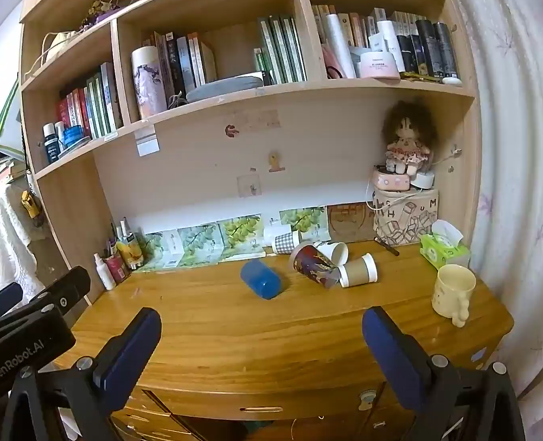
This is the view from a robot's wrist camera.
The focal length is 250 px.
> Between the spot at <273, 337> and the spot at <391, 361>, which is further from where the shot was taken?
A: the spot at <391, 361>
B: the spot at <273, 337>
B
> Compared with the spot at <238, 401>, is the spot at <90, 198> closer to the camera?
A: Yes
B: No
B
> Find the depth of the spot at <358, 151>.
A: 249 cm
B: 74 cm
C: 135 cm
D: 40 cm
B
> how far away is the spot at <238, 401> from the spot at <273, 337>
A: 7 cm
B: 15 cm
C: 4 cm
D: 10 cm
B
